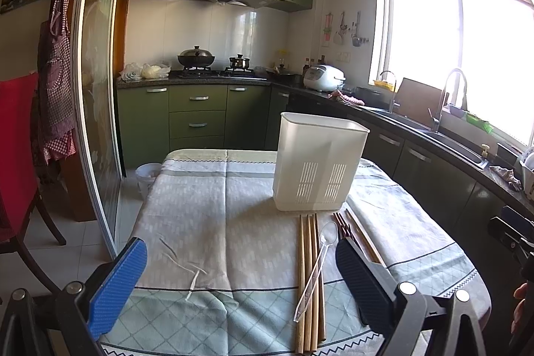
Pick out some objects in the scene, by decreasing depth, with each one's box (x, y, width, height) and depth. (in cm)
- small cooking pot: [229, 54, 21, 15]; 192.8 cm
- small cooking pot: [177, 46, 38, 22]; 168.0 cm
- white trash bin: [135, 163, 26, 37]; 159.1 cm
- white rice cooker: [303, 65, 42, 27]; 153.1 cm
- small cooking pot: [353, 87, 37, 22]; 140.3 cm
- brown cutting board: [394, 78, 48, 49]; 114.3 cm
- brown fork: [333, 212, 25, 33]; 35.1 cm
- white plastic container: [273, 112, 96, 99]; 34.2 cm
- clear plastic spoon: [293, 222, 45, 101]; 32.9 cm
- wooden chopstick: [303, 215, 10, 137]; 31.6 cm
- wooden chopstick: [345, 208, 41, 59]; 29.4 cm
- wooden chopstick: [296, 215, 9, 139]; 19.8 cm
- wooden chopstick: [314, 214, 12, 128]; 19.3 cm
- wooden chopstick: [309, 214, 11, 138]; 19.0 cm

